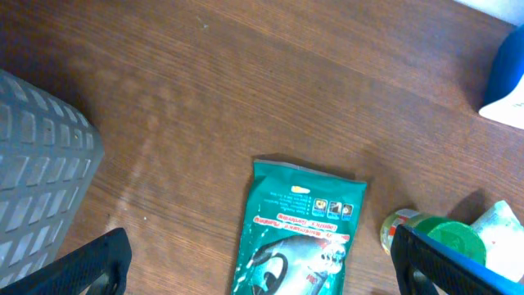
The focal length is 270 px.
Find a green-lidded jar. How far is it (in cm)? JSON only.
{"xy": [444, 229], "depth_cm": 25.6}
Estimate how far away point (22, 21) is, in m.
0.339
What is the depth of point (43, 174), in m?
0.214
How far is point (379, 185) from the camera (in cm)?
34.3
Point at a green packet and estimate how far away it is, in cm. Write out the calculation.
Pixel: (304, 201)
Edges: (243, 225), (350, 245)
Size in the image = sqrt((350 - 243)^2 + (245 - 225)^2) = 109 px
Actual size: about 12.9 cm
Distance from the camera = focal length * actual size / size in the image = 270 * 12.9 / 109 = 32.0 cm
